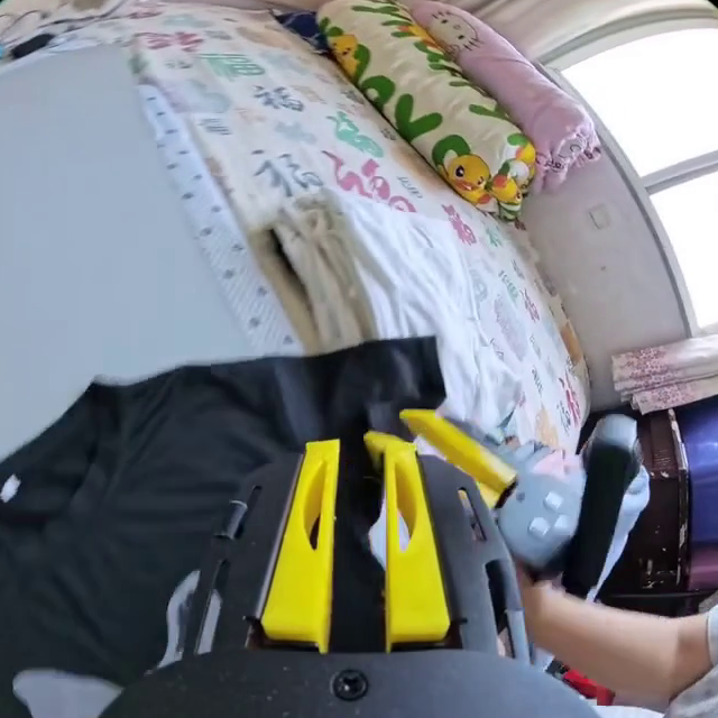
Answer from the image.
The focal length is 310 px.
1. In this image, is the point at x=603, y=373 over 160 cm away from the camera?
Nope.
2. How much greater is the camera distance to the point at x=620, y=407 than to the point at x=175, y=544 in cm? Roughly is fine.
I'd say 88 cm.
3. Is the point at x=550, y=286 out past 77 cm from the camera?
Yep.
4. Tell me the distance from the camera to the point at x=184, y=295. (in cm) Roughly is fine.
Depth: 27 cm.
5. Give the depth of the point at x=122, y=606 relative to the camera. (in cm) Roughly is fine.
Looks like 14 cm.
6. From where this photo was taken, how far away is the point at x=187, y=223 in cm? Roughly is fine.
The point at x=187, y=223 sits about 30 cm away.
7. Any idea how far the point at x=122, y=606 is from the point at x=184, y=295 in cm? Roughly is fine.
Somewhere around 26 cm.
